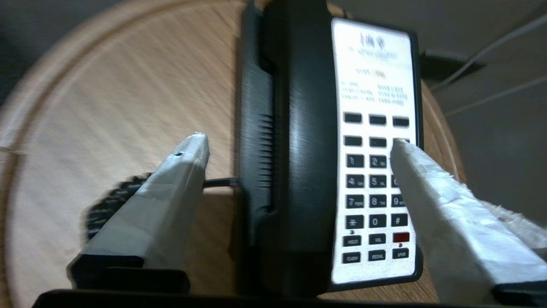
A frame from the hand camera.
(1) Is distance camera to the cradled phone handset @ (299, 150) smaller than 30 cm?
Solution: Yep.
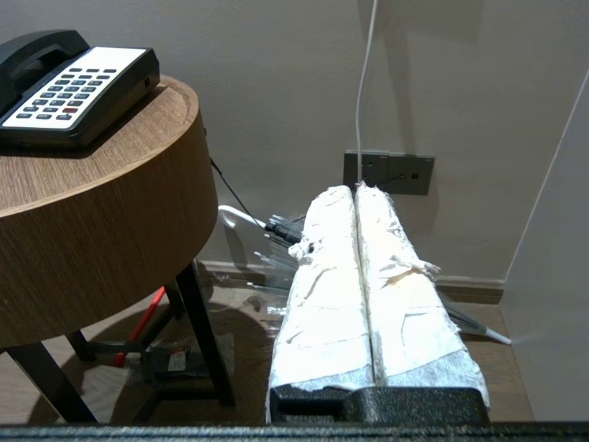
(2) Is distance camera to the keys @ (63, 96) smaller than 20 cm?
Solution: Nope.
